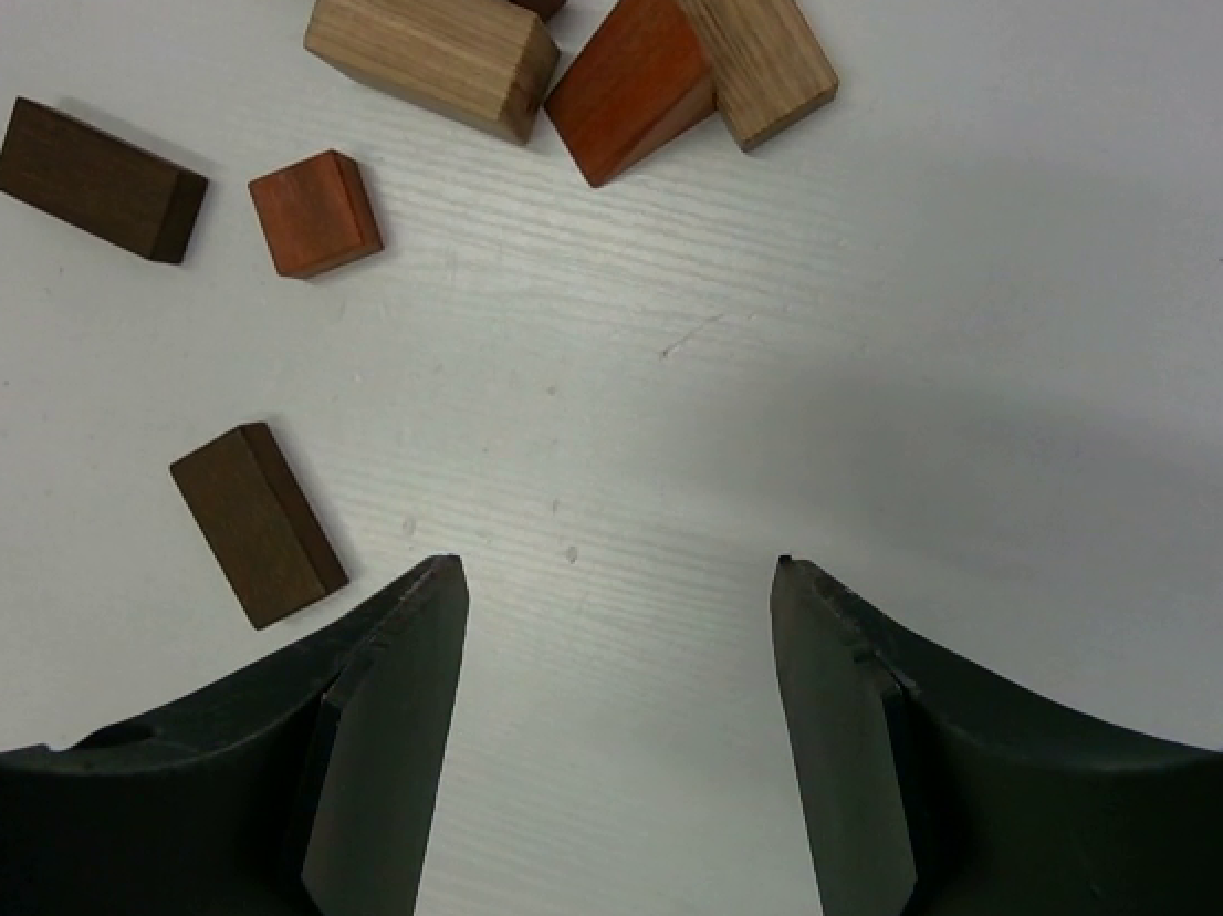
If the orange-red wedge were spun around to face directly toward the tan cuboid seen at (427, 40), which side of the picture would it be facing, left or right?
Left
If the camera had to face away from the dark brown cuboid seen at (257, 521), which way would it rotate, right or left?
Right
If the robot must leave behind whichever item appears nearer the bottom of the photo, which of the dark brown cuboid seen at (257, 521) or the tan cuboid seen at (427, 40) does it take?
The tan cuboid
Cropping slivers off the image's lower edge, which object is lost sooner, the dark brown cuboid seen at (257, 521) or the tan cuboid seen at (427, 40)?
The dark brown cuboid
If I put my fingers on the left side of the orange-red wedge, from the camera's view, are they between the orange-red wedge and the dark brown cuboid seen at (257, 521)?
Yes
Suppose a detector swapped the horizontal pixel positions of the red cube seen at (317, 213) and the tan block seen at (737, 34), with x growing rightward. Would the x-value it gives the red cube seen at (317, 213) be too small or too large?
Too large
